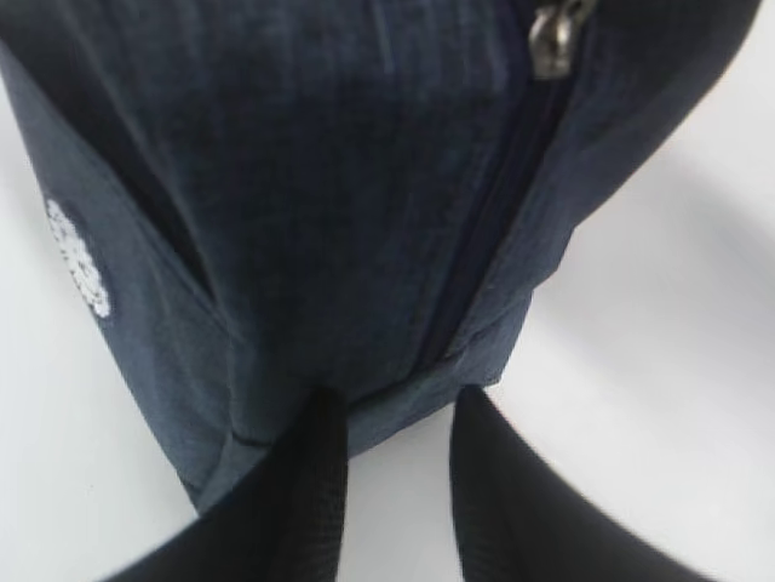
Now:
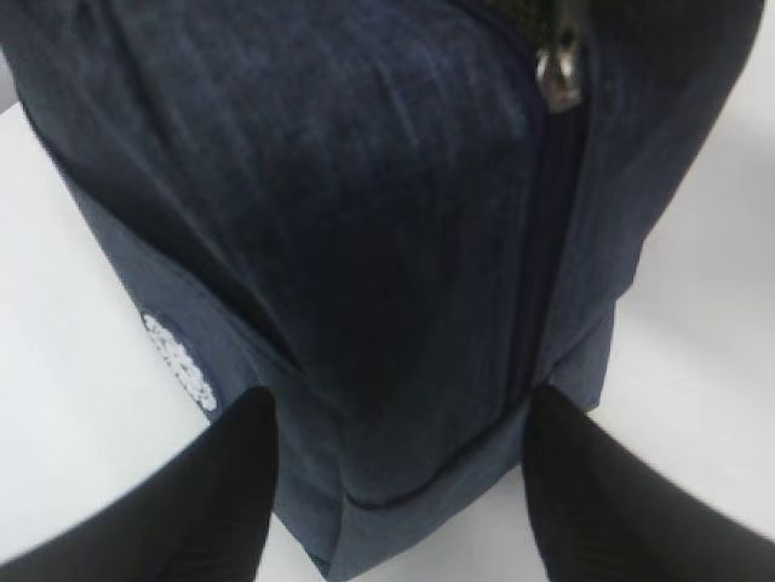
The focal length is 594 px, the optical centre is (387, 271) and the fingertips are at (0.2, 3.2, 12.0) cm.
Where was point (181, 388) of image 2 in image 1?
[73, 289]
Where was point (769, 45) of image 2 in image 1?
[749, 68]
